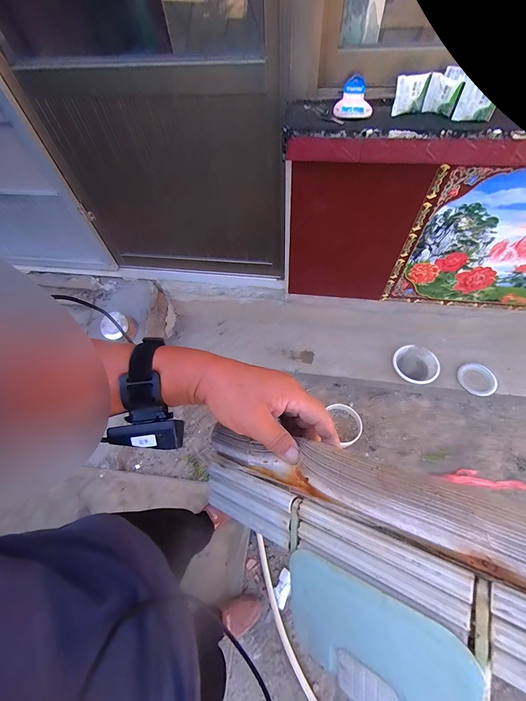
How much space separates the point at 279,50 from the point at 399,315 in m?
0.989

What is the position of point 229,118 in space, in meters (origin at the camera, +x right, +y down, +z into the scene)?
(-0.106, -0.742, 0.932)

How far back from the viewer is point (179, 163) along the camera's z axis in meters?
1.209

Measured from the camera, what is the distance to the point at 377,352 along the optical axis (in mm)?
1372

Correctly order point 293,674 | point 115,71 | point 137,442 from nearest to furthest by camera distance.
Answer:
1. point 137,442
2. point 115,71
3. point 293,674

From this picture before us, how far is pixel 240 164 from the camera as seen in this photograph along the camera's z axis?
1.249 m

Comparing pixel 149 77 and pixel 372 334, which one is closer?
pixel 149 77

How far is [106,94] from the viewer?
2.369 feet

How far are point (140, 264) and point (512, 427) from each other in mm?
1860

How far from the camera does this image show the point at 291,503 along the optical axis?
26.8 centimetres

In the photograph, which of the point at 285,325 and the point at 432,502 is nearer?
the point at 432,502

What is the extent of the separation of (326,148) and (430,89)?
237mm

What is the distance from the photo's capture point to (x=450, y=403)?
1.337 meters

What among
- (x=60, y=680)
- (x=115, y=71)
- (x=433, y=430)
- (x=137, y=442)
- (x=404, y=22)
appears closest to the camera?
(x=60, y=680)

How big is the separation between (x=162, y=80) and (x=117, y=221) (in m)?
0.882

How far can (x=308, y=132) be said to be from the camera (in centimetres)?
68.6

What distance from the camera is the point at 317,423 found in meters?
0.284

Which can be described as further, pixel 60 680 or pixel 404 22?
pixel 404 22

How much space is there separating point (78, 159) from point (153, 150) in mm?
267

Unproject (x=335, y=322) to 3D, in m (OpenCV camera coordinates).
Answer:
(0.340, -0.131, 1.360)

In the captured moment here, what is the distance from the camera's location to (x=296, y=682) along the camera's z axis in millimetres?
926

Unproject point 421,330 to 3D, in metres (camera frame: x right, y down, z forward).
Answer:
(0.717, -0.092, 1.317)

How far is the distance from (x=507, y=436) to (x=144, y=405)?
153.8 centimetres
